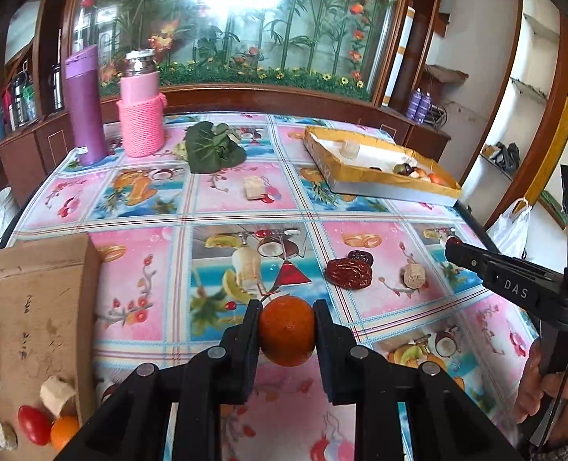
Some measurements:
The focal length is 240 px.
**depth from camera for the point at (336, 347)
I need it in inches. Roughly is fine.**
3 inches.

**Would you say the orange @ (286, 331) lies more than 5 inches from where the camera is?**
No.

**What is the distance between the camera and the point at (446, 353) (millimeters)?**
171 millimeters.

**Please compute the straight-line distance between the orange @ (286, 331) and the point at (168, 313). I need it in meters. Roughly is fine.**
0.12 meters.

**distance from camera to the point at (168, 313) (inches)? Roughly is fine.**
7 inches.

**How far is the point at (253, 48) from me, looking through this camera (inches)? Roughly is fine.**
39 inches.

